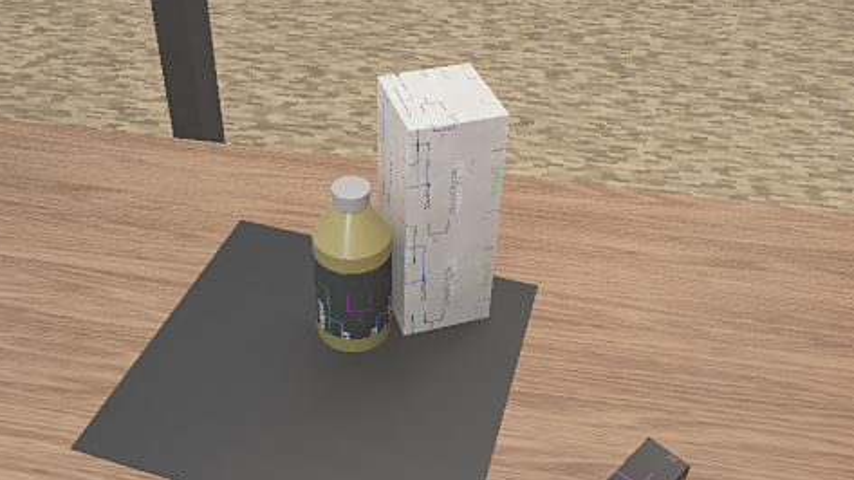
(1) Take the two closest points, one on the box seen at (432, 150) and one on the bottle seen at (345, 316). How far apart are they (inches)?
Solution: 0.2 in
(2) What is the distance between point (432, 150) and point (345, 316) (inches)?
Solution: 6.5 in
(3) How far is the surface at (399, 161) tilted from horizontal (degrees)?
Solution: 90°
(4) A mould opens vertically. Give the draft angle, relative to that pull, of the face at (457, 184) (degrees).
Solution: 0°
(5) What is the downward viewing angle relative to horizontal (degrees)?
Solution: 41°
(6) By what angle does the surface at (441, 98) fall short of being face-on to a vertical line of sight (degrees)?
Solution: 0°
